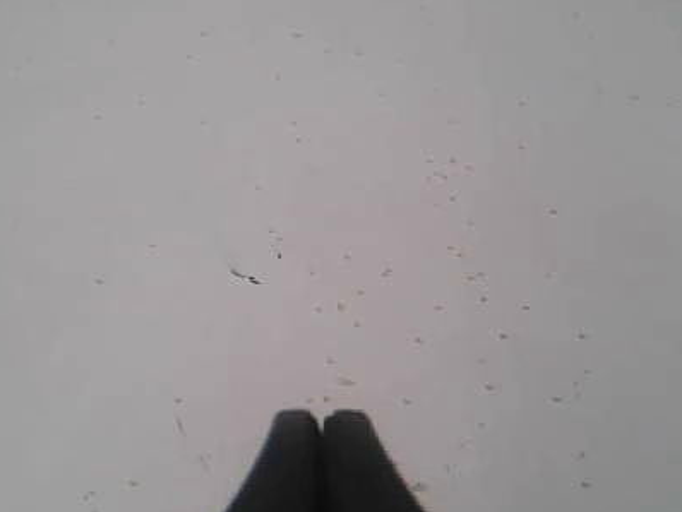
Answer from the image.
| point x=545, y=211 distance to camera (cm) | 34.5 |
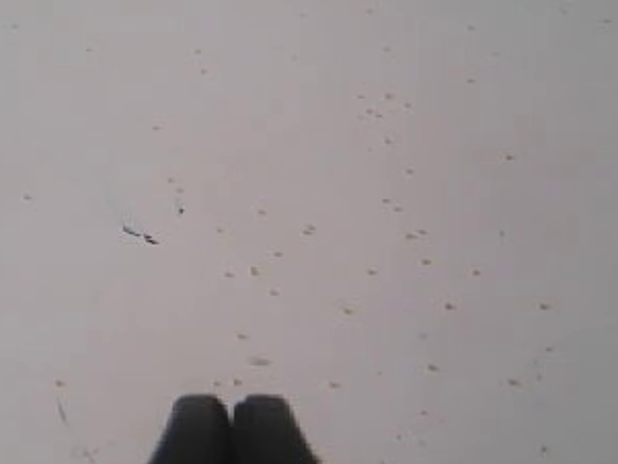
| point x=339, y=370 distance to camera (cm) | 28.6 |
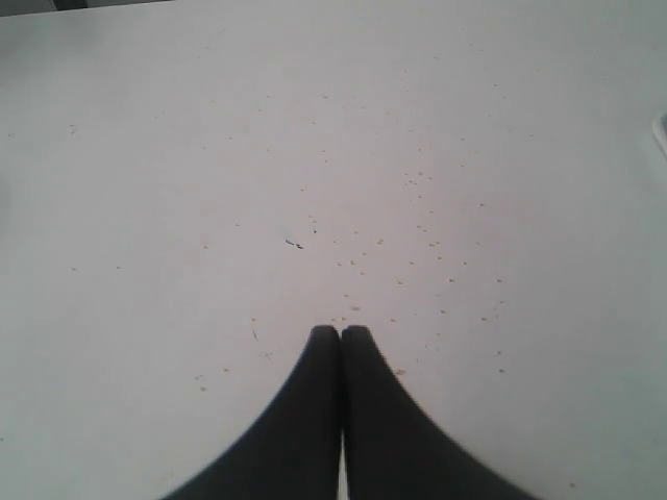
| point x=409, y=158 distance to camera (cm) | 38.4 |
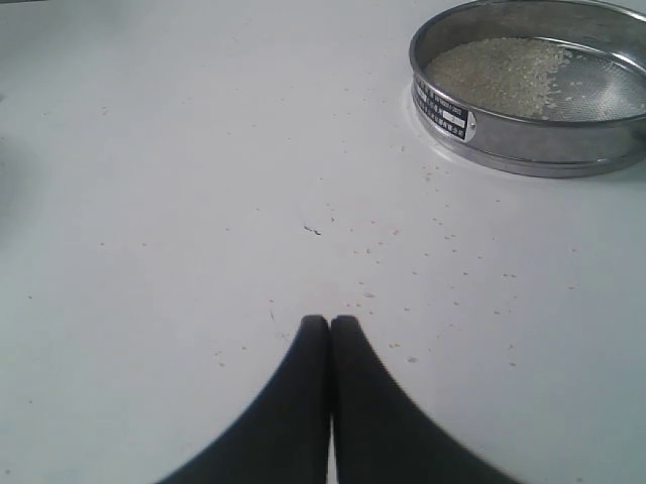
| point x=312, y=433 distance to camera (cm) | 7.1 |
